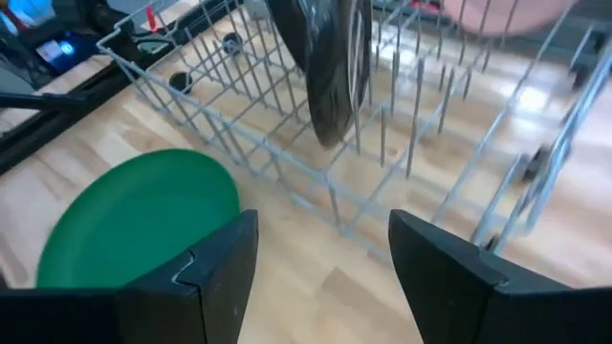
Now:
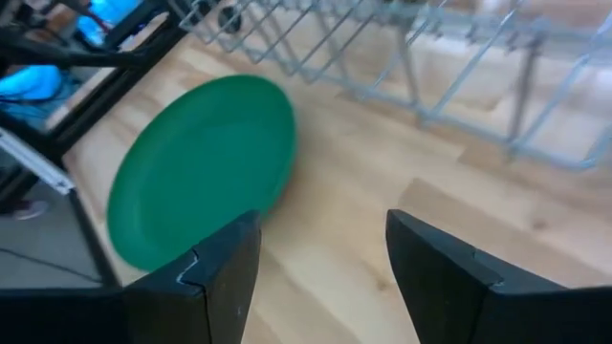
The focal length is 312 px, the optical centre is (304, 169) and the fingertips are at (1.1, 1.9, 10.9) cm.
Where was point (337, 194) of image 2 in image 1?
[271, 274]
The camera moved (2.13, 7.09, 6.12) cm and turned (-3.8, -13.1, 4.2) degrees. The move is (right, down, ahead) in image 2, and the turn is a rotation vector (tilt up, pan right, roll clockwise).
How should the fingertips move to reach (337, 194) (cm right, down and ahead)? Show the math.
In image 1: (271, 274)
Lens distortion: small
Without the rotation = (271, 274) rotated by (3.8, 13.1, -4.2) degrees = (350, 251)
Shift in y = 251 - 194 = 57 px
Pixels from centre = 251 - 169 = 82 px
Depth = (focal length * move down - pixels from centre * move ahead) / shift = (312 * 7.09 - 82 * 6.12) / 57 = (2212.08 - 501.84) / 57 = 1710.24 / 57 = 30.0 cm
Right of the camera = (x - centre x) * depth / focal length = (337 - 304) * 30.0 / 312 = 3.2 cm
Down from the camera = (y - centre y) * depth / focal length = (194 - 169) * 30.0 / 312 = 2.4 cm
Offset = (right, down, depth) - fingertips = (3.2, 2.4, 30.0) - (1.1, 1.9, 10.9) = (2.1, 0.5, 19.1) cm
If I closed now, would that point be between the fingertips? no
